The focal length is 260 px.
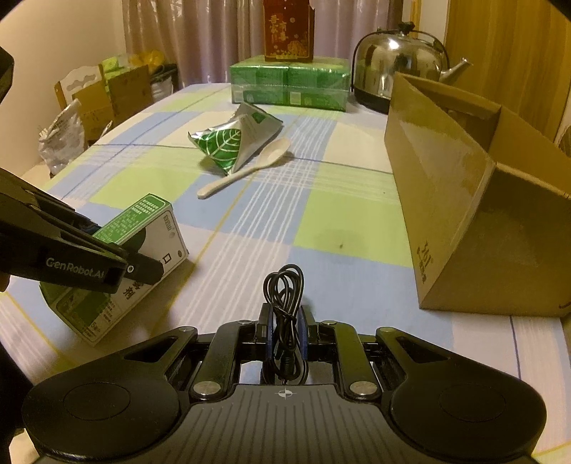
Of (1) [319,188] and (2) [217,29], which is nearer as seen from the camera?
(1) [319,188]

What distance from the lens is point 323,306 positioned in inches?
7.74

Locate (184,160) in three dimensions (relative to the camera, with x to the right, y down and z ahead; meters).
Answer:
(-0.148, -0.130, 0.363)

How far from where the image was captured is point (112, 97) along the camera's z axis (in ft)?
2.938

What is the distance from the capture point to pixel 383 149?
397 millimetres

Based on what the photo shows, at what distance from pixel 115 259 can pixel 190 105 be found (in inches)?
22.76

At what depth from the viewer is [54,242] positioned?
0.089 meters

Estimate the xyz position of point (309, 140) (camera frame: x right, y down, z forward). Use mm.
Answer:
(42, -172, 406)

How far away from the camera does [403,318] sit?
0.614ft

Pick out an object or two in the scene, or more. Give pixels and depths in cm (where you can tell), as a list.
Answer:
- coiled black cable (284, 296)
- red box (288, 30): 44.6 cm
- steel kettle (399, 64): 45.9 cm
- green shrink-wrapped carton pack (291, 83): 49.3 cm

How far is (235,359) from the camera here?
0.242 feet

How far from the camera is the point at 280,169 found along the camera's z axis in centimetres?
34.1

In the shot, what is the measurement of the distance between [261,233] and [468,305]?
0.650ft

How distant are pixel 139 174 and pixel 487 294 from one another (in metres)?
0.438

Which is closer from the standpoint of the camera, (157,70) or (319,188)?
(319,188)

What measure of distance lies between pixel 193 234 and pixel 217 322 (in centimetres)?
10.2

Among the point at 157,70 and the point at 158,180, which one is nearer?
the point at 158,180

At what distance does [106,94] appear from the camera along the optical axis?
87.3 centimetres
